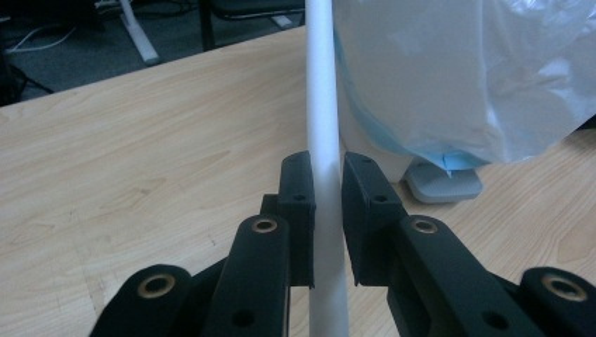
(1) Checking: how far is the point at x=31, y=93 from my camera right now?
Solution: I'd say 125.0 centimetres.
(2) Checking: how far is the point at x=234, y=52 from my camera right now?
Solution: I'd say 45.8 centimetres.
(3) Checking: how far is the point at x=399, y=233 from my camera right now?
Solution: I'd say 7.2 centimetres.
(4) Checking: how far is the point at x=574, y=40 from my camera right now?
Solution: I'd say 16.5 centimetres.
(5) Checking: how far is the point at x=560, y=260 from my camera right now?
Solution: I'd say 27.9 centimetres.
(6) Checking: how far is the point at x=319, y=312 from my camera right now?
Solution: I'd say 9.2 centimetres.
